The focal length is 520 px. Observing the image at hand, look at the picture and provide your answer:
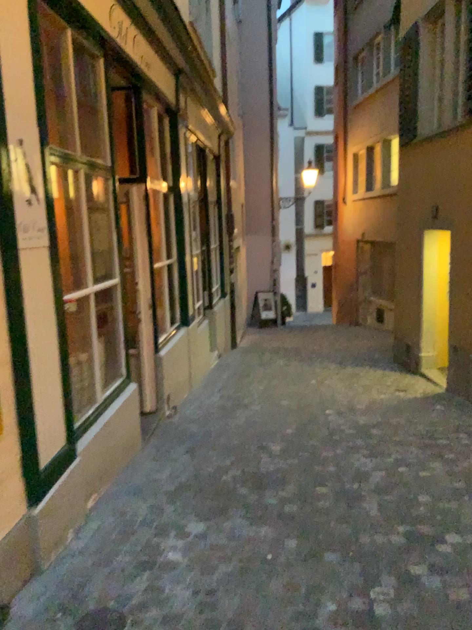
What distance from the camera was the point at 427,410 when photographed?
4.97 m

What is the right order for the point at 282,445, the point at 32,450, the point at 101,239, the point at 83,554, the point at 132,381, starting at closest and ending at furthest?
1. the point at 32,450
2. the point at 83,554
3. the point at 101,239
4. the point at 282,445
5. the point at 132,381

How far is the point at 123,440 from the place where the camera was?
3.69 metres

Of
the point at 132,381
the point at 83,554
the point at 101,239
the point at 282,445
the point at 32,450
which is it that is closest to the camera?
the point at 32,450

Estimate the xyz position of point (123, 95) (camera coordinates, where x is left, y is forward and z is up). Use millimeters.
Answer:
(957, 4477, 1809)

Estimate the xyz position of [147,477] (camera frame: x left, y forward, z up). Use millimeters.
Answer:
(578, 3465, -1118)

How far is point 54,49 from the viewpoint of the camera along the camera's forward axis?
2.51m

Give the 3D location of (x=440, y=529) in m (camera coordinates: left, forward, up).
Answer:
(-1.08, 2.77, -1.17)

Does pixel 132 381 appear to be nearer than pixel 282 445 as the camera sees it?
No

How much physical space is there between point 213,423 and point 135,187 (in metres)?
2.25

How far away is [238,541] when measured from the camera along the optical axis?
262 centimetres

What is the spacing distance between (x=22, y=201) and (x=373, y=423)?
3641 millimetres

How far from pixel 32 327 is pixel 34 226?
1.44 feet

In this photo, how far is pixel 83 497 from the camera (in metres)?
2.84

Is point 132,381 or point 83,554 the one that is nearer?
point 83,554

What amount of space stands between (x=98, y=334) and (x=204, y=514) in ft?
4.39

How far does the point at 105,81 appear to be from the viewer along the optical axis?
3725 mm

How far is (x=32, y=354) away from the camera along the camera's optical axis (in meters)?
2.29

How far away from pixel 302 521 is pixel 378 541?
0.41 m

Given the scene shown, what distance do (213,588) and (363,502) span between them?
1.25 meters

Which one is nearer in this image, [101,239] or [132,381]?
[101,239]

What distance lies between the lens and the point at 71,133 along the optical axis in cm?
268

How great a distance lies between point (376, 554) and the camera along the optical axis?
2.55m
